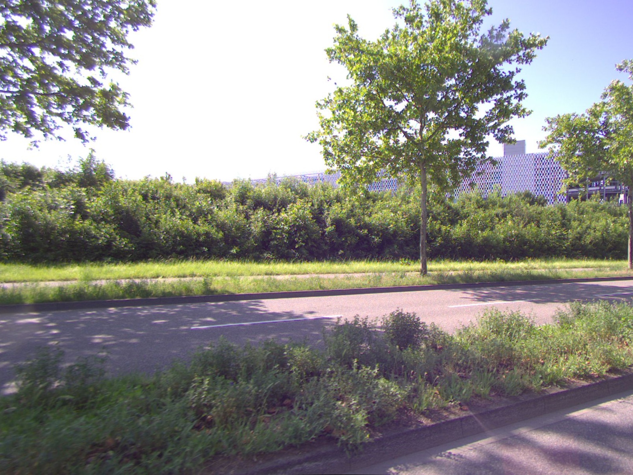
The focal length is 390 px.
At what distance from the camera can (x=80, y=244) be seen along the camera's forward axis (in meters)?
19.9

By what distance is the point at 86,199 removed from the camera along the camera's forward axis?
21.5 metres

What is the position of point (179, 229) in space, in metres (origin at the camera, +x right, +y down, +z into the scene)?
(-7.51, -0.42, 22.12)

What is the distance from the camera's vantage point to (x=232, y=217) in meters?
23.6

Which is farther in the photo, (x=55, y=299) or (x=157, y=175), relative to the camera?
(x=157, y=175)

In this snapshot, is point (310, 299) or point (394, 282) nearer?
point (310, 299)

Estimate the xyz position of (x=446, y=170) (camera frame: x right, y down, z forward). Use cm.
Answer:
(620, -309, 1816)

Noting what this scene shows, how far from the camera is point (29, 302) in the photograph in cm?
857

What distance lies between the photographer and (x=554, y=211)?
38.6 meters

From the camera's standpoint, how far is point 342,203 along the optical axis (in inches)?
1142

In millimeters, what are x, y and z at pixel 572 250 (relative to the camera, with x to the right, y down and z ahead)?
(23929, 1172, 34795)

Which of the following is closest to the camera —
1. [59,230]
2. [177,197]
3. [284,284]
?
[284,284]

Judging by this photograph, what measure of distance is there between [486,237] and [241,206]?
19178 mm

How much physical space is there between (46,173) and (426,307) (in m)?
26.3

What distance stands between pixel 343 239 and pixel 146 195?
12.7 m

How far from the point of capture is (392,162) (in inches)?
688

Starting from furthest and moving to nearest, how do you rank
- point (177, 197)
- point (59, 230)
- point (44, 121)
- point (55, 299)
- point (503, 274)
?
1. point (177, 197)
2. point (59, 230)
3. point (503, 274)
4. point (44, 121)
5. point (55, 299)

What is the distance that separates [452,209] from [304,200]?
51.9ft

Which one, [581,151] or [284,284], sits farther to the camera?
[581,151]

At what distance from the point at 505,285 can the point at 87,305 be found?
12.2m

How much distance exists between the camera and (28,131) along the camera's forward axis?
38.9 feet

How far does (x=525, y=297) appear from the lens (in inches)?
407

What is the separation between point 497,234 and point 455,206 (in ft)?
24.0
